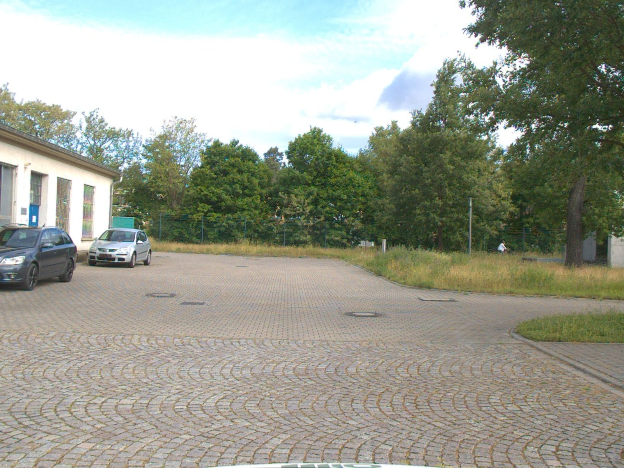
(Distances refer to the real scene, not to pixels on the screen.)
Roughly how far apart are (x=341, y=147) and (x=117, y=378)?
5582cm

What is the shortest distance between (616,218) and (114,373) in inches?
1014

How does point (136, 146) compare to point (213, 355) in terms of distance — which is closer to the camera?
point (213, 355)

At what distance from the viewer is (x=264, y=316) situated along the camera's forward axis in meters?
12.0

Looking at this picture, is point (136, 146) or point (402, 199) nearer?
point (402, 199)

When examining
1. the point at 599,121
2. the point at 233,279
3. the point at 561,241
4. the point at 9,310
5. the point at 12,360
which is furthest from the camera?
the point at 561,241

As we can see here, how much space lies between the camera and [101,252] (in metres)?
24.0

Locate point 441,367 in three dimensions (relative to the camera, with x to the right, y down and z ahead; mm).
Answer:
(1527, 1495, 7461)

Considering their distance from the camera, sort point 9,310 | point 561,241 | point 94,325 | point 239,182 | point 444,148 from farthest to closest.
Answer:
1. point 239,182
2. point 444,148
3. point 561,241
4. point 9,310
5. point 94,325

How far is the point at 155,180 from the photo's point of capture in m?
61.3

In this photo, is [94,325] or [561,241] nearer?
[94,325]

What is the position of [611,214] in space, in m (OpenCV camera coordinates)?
(12.66, -0.79, 26.90)

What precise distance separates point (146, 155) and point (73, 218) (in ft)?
114

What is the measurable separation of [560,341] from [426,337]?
1917 millimetres

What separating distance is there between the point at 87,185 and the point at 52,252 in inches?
473

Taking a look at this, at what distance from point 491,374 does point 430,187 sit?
3626 centimetres

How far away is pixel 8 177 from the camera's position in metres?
20.0

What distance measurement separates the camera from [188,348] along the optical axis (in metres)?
8.19

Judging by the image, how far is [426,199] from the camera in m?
44.0

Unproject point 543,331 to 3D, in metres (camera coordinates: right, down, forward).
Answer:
(3.51, 1.41, 9.66)

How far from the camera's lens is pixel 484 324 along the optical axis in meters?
11.5

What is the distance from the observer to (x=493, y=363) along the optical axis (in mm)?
7708

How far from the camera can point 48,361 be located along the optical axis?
7.12 m
